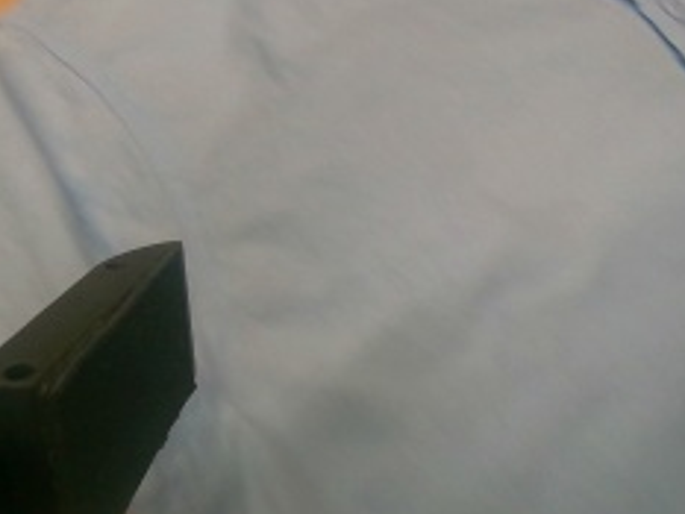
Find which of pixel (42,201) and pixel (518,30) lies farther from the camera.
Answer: Pixel (518,30)
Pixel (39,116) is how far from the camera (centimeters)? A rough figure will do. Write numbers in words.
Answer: Nineteen centimetres
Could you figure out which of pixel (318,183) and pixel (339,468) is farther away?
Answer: Pixel (318,183)
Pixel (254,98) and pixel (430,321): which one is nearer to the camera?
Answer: Pixel (430,321)
